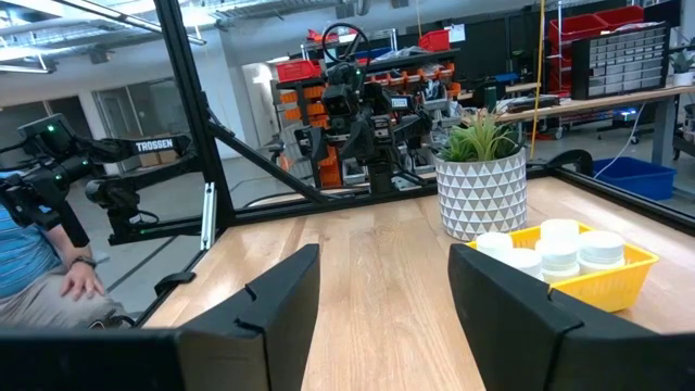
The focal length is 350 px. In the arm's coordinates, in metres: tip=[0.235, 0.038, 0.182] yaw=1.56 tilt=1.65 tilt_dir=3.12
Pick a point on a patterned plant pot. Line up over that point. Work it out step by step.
Patterned plant pot: pixel (481, 186)
Where the gripper would land: below the picture
Gap right in the picture ≈ 0.158 m
Gap up in the picture ≈ 0.384 m
Picture right, in the arm's axes = (cos(yaw), sin(yaw)) = (cos(1.56), sin(1.56)) = (0.011, 1.000)
Picture up, in the arm's axes = (-sin(yaw), cos(yaw)) = (-1.000, 0.011)
Move = gap right × picture right + gap up × picture up = 0.158 × (0.011, 1.000) + 0.384 × (-1.000, 0.011) = (-0.382, 0.162) m
Target = tip + move = (0.235, 0.038) + (-0.382, 0.162) = (-0.147, 0.200) m
Length of the move = √((-0.382)² + 0.162²) = 0.415 m
Lined up already (within 0.02 m)? 0.415 ≥ 0.02, so no
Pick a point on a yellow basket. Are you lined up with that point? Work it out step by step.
Yellow basket: pixel (606, 289)
Where the gripper would land: below the picture
Gap right in the picture ≈ 0.197 m
Gap up in the picture ≈ 0.182 m
Picture right, in the arm's axes = (cos(yaw), sin(yaw)) = (cos(1.56), sin(1.56)) = (0.011, 1.000)
Picture up, in the arm's axes = (-sin(yaw), cos(yaw)) = (-1.000, 0.011)
Move = gap right × picture right + gap up × picture up = 0.197 × (0.011, 1.000) + 0.182 × (-1.000, 0.011) = (-0.180, 0.199) m
Target = tip + move = (0.235, 0.038) + (-0.180, 0.199) = (0.055, 0.237) m
Length of the move = √((-0.180)² + 0.199²) = 0.268 m
Lined up (within 0.02 m)? 0.268 ≥ 0.02, so no
